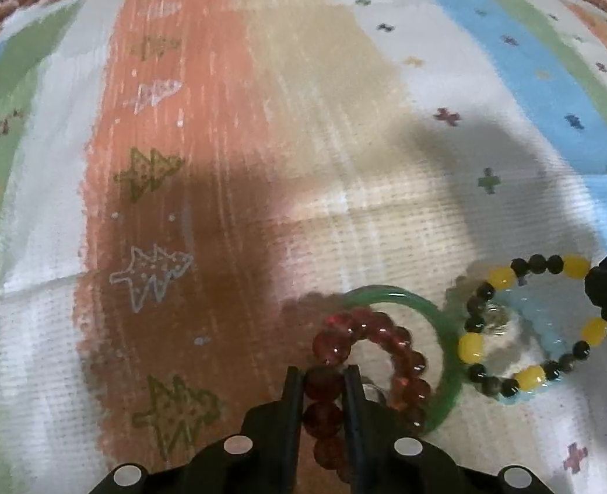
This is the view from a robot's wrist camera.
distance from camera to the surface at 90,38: 25 centimeters
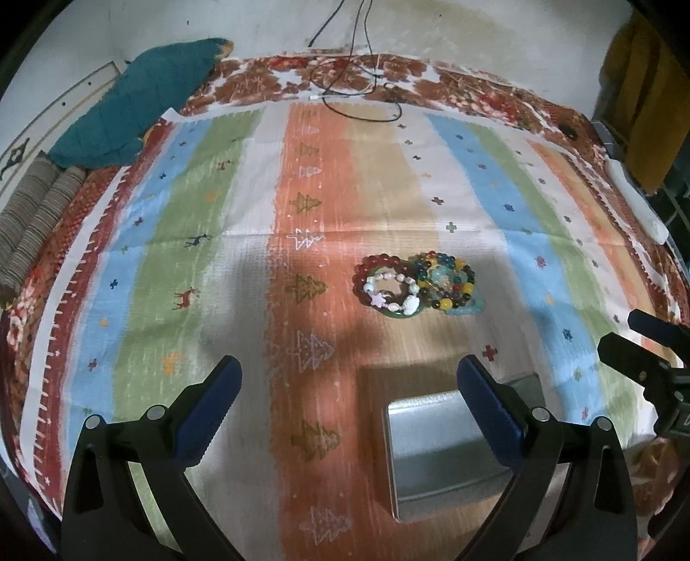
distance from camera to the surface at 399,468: 19 centimeters
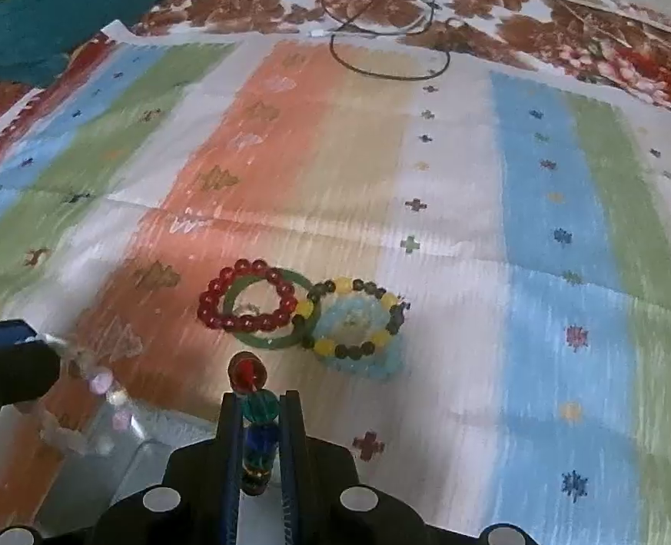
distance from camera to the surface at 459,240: 39 centimeters
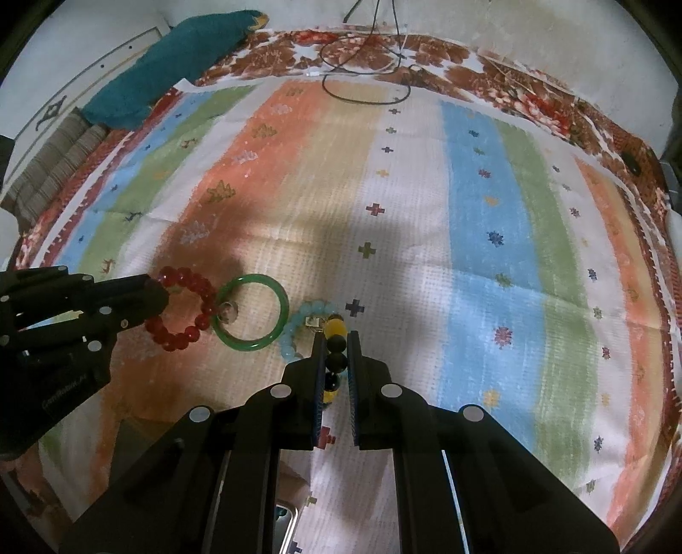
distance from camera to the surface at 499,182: 30 centimeters
